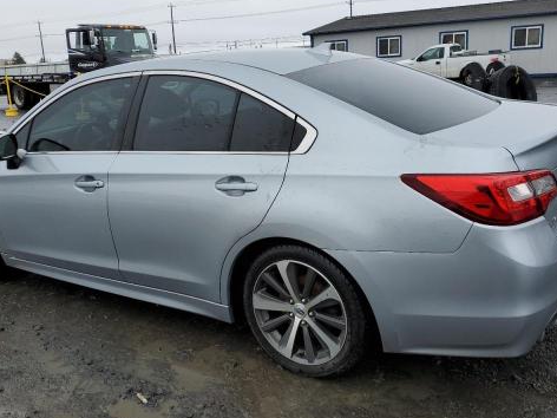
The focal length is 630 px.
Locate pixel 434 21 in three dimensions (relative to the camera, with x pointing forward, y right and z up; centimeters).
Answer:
(3370, 826, 989)

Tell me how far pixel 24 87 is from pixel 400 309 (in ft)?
77.2

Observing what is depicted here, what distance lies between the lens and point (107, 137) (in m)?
3.95

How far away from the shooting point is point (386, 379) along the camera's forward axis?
3.30 m

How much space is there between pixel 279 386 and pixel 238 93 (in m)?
1.58

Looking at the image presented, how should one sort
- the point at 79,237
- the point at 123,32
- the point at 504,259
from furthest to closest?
1. the point at 123,32
2. the point at 79,237
3. the point at 504,259

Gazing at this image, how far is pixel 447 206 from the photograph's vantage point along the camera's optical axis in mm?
2728

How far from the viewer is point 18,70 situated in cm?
2474

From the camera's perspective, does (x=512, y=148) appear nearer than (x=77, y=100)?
Yes

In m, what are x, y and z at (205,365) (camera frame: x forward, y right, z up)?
(3.55, -0.41, -0.89)

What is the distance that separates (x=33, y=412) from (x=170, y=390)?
2.26 feet

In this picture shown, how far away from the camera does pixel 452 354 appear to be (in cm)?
291

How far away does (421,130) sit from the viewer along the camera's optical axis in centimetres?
306

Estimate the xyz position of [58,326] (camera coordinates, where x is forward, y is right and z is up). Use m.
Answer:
(4.13, -1.46, -0.78)

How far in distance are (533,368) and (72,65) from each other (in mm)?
20473

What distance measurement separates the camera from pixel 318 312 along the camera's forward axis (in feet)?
10.5

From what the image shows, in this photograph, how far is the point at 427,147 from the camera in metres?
2.88

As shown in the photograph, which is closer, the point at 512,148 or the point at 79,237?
the point at 512,148

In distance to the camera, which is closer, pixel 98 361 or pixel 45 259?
pixel 98 361

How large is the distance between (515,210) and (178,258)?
5.94ft

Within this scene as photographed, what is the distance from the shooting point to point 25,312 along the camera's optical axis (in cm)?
439

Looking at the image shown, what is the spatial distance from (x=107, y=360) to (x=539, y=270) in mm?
2395

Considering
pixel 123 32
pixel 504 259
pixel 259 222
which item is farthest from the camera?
pixel 123 32
